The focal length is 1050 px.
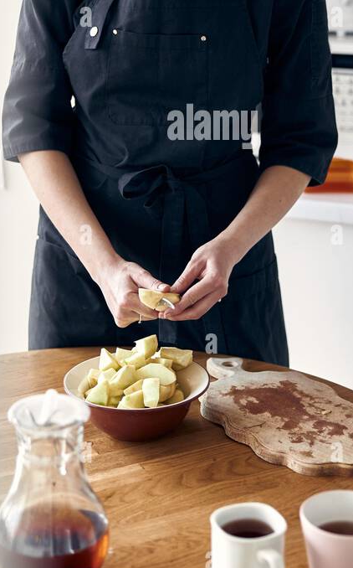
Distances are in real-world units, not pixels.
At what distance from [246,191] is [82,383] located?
50cm

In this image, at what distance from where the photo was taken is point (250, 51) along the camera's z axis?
1.46 meters

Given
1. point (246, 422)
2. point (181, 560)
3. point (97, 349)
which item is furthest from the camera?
point (97, 349)

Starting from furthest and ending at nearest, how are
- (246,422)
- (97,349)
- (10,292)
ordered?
1. (10,292)
2. (97,349)
3. (246,422)

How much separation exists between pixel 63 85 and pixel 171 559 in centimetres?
74

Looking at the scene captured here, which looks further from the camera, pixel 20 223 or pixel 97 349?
pixel 20 223

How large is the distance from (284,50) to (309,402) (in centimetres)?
54

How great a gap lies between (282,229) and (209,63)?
2.63 ft

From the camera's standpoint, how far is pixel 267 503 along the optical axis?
104 cm

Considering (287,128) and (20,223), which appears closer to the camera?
(287,128)

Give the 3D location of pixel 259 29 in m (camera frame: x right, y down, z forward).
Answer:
(0.12, -0.36, 1.47)

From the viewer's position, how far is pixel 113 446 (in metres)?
1.16

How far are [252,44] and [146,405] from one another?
0.59 meters

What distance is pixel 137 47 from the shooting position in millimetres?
1442

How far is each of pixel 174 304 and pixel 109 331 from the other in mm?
308

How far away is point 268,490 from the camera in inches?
41.8

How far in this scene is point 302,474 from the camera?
109 centimetres

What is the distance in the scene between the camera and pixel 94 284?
4.98 feet

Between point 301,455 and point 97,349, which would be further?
point 97,349

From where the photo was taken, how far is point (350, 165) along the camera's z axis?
2.20 m

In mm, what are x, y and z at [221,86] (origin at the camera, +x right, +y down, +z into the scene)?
(63, -276, 1457)

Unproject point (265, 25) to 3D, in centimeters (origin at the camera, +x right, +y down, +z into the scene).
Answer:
(13, -37, 147)

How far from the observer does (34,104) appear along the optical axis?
1.45m
